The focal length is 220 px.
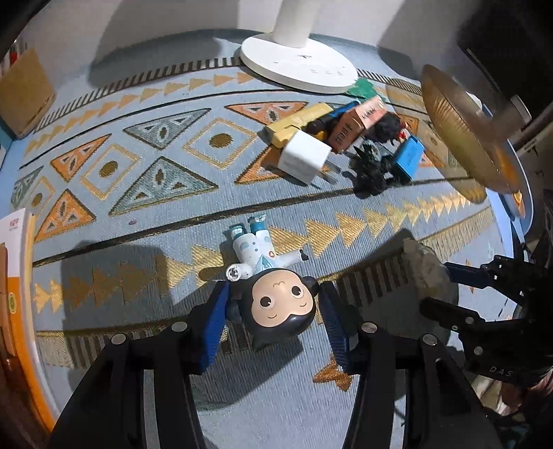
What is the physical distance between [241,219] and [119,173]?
11.0 cm

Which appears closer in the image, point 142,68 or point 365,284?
point 365,284

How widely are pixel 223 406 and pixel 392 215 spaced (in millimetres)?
202

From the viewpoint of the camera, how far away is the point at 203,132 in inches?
6.41

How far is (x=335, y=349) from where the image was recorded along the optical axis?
0.080 m

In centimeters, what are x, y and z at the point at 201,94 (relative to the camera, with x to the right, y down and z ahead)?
(-7.5, -13.3, 17.9)

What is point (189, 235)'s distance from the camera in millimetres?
133

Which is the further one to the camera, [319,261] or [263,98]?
[263,98]

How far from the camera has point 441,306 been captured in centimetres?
11.9

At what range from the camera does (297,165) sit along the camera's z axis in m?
0.148

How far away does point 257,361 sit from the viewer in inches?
4.53

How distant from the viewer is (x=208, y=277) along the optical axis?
12.7 cm

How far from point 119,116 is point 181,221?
14.6 cm

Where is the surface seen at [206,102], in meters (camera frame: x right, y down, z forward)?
(-0.067, -0.119, 0.176)

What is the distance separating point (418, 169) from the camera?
0.207 metres

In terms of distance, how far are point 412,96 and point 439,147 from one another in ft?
0.412

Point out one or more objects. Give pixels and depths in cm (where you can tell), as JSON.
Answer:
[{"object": "patterned rug", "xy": [136, 172], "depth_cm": 14.0}, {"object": "gold ribbed dish", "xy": [464, 134]}, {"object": "big-headed astronaut figurine", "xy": [272, 291], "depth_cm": 9.8}, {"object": "white charger cube", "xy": [303, 156], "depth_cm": 14.0}]

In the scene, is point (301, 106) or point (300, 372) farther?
point (301, 106)
